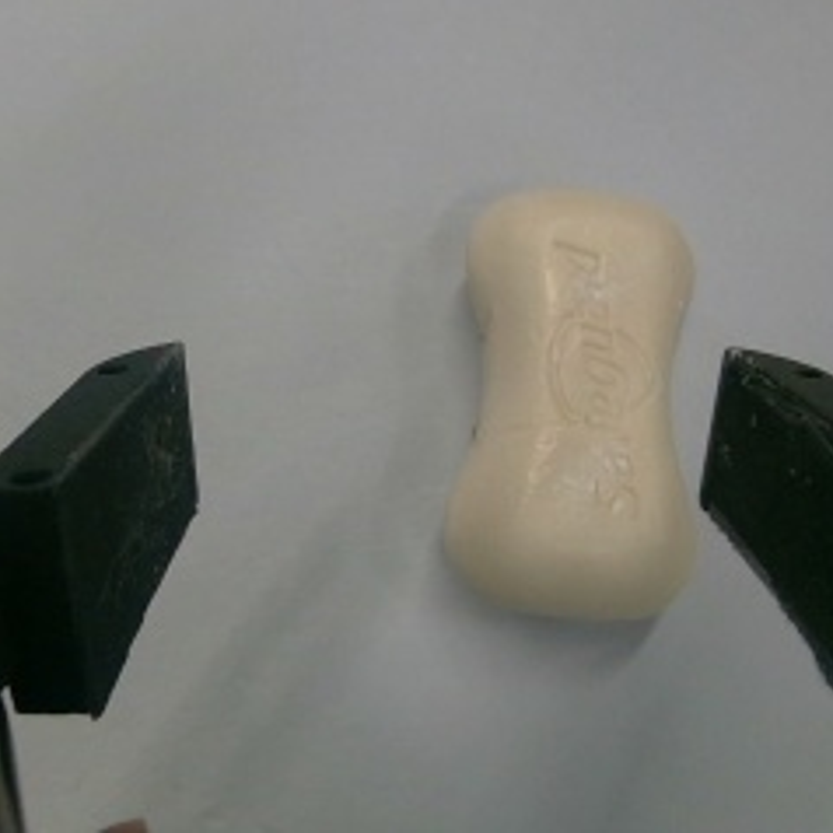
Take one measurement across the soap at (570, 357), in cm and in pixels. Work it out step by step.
Actual size ≈ 9.0 cm
Endpoints: (570, 190), (570, 617)
Size in the image = 617 − 190 = 427 px
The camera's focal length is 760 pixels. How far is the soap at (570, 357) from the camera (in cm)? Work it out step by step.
Distance from the camera = focal length × actual size ÷ size in the image = 760 × 9.0 ÷ 427 = 16.0 cm
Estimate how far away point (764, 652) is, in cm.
17.0
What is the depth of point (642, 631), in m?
0.170
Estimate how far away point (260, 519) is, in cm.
17.0
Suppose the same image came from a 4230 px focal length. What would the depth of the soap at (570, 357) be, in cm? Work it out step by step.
Distance from the camera = focal length × actual size ÷ size in the image = 4230 × 9.0 ÷ 427 = 89.2 cm
